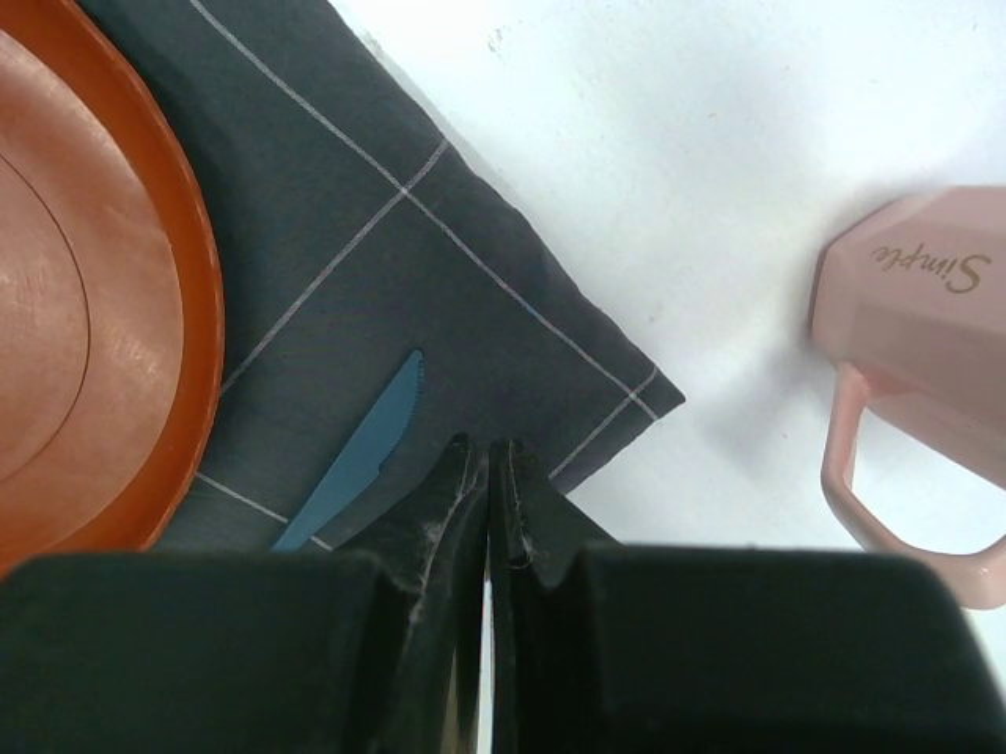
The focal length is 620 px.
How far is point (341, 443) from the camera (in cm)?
17.6
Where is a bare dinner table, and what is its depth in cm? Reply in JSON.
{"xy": [629, 157], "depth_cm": 17.5}
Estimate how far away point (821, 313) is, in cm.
19.8
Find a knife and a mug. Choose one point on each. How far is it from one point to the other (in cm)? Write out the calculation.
Knife: at (359, 448), depth ≈ 17.7 cm
Mug: at (920, 336), depth ≈ 15.5 cm
Difference across the image ≈ 15.0 cm
Depth difference = 17.7 - 15.5 = 2.2 cm
Straight-line distance = √(difference across the image² + depth difference²) = √(15.0² + 2.2²) = 15.2 cm
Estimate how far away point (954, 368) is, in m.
0.146
